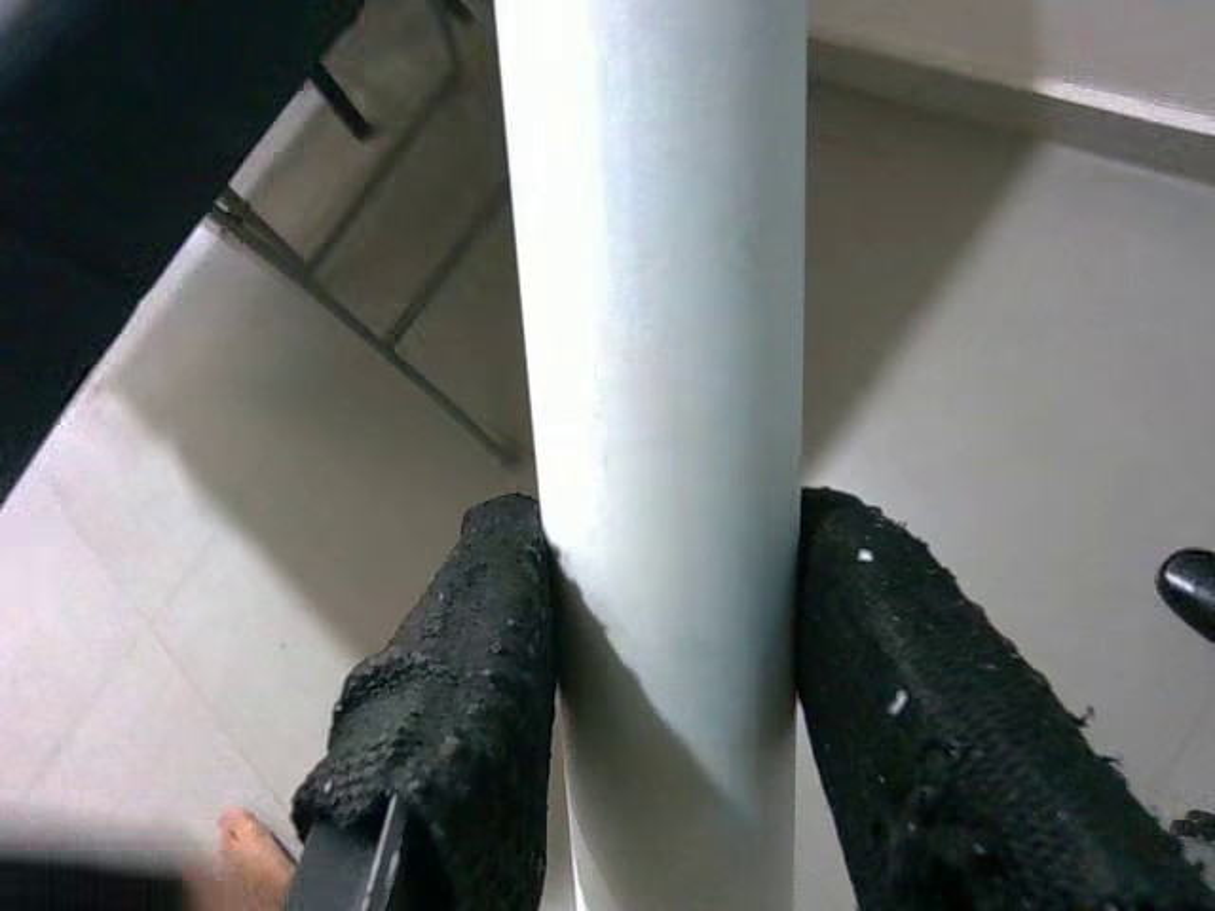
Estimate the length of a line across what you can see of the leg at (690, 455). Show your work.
Actual span ≈ 2.8 cm
Opposite edges: (536, 455), (800, 455)
Span in the image = 800 − 536 = 264 px
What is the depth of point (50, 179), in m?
0.369
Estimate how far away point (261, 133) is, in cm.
41.8
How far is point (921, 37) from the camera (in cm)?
91.7
